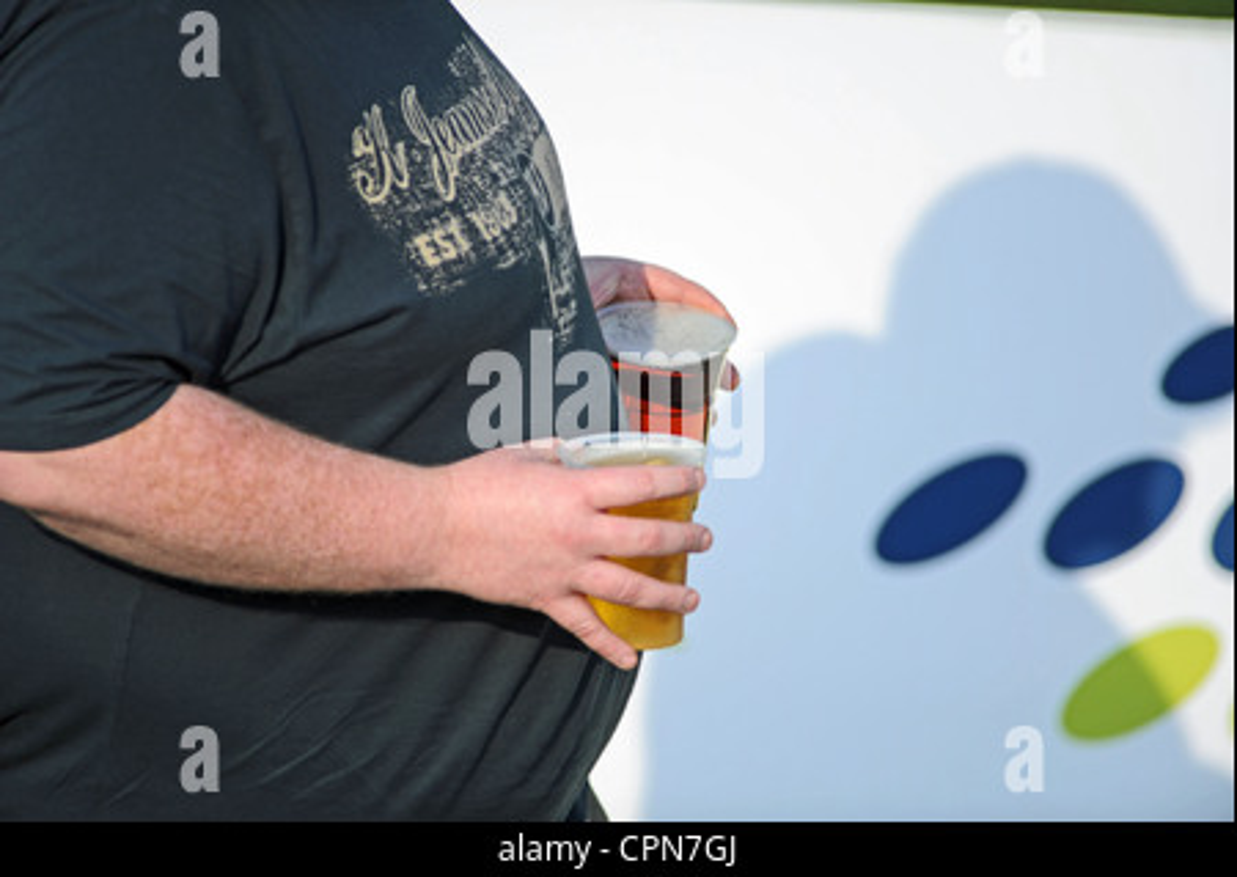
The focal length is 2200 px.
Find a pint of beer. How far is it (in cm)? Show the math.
Pixel: (661, 509)
Endpoints: (633, 433), (652, 647)
Span in pixels = √((652 - 633)² + (647 - 433)²) = 215 px
Actual span ≈ 14.0 cm
Distance = focal length · actual span / span in pixels = 2200 · 14.0 / 215 = 143.3 cm
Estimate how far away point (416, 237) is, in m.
1.367
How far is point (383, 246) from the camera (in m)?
1.348
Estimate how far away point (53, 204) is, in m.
1.214
